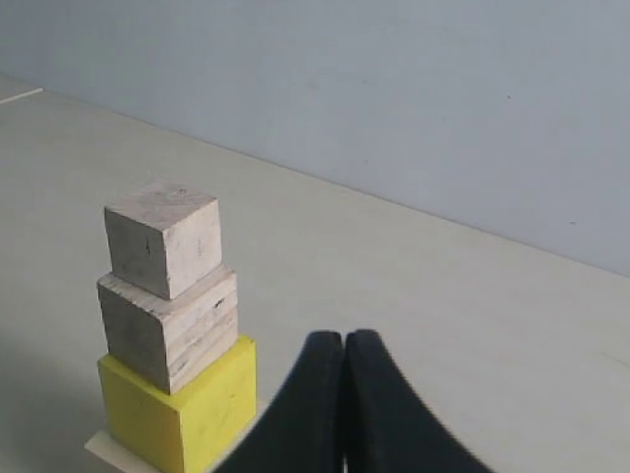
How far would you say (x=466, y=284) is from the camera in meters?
0.635

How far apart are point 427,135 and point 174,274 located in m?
0.462

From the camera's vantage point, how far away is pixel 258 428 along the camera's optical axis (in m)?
0.085

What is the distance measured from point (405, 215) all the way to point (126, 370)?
1.538 ft

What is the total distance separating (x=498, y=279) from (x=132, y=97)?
0.587 meters

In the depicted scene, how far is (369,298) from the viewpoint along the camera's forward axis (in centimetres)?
60.8

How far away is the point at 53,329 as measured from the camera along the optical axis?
1.804 feet

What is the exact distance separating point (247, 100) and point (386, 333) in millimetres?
388

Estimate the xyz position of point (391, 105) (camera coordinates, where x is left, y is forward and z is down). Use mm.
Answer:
(-87, 703, -150)

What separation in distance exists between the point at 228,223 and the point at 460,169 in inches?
10.61

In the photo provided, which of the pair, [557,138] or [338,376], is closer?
[338,376]

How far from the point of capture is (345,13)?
2.219 feet

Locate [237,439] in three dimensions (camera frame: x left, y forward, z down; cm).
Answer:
(4.6, 37.8, 12.0)

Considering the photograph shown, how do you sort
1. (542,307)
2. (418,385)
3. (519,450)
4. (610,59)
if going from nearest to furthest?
(519,450)
(418,385)
(610,59)
(542,307)

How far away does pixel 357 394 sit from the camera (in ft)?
0.308

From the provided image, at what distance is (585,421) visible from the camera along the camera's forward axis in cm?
49.5

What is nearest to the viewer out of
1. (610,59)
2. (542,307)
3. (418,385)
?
(418,385)

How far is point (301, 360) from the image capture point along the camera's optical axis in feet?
0.341

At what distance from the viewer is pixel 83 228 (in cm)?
68.1

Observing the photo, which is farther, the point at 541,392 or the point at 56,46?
the point at 56,46

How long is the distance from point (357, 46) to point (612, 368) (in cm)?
41.7

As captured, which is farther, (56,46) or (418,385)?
(56,46)

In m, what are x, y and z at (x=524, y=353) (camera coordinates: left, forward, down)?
(-0.187, 0.556, 0.104)
